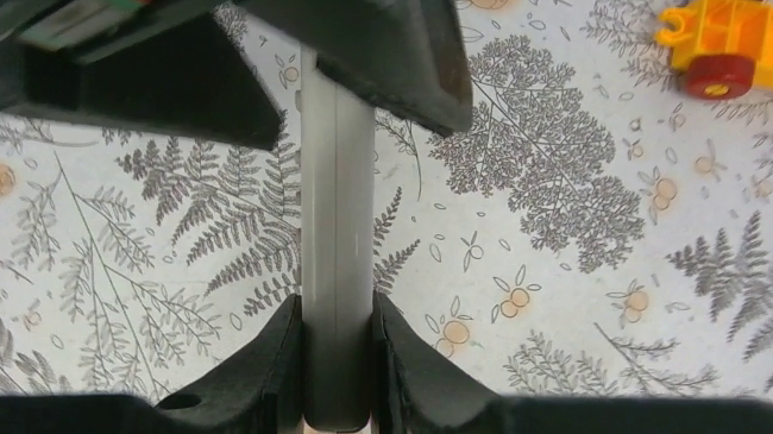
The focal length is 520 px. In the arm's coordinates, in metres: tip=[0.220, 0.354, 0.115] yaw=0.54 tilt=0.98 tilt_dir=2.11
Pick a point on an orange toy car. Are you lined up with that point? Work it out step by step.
Orange toy car: pixel (746, 43)
Going straight down, the gripper lands at: (337, 305)
Gap right in the picture ~ 0.198 m
Gap up in the picture ~ 0.124 m
Picture right, in the arm's axes = (cos(yaw), sin(yaw)) = (cos(0.54), sin(0.54)) = (0.858, 0.514)
Picture up, in the arm's axes = (-sin(yaw), cos(yaw)) = (-0.514, 0.858)
Move = gap right * picture right + gap up * picture up = 0.198 * (0.858, 0.514) + 0.124 * (-0.514, 0.858) = (0.106, 0.208) m
Goal = tip + move = (0.220, 0.354) + (0.106, 0.208) = (0.326, 0.562) m
Distance to move = sqrt(0.106**2 + 0.208**2) = 0.233 m
Lined up (within 0.02 m)? 0.233 >= 0.02, so no
